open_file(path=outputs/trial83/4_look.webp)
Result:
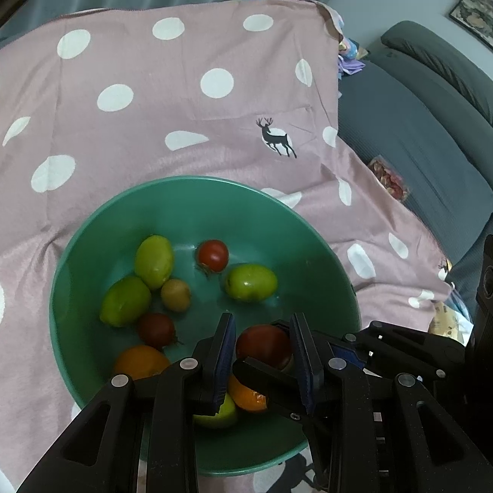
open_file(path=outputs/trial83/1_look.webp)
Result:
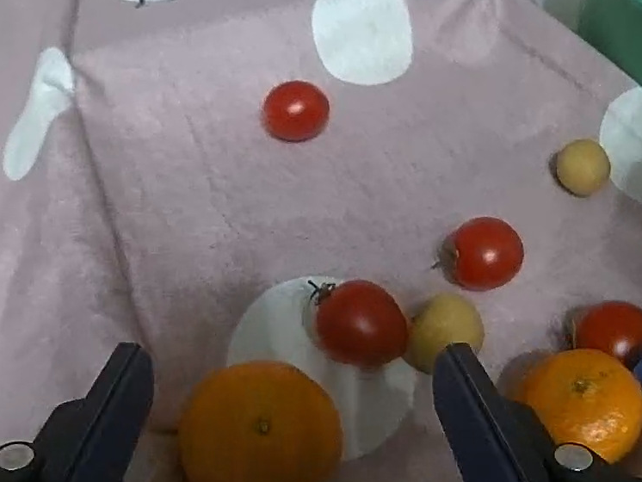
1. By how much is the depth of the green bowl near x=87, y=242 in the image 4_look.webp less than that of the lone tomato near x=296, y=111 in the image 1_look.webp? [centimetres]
11.9
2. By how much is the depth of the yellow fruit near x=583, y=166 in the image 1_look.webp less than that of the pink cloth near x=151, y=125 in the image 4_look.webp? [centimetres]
7.8
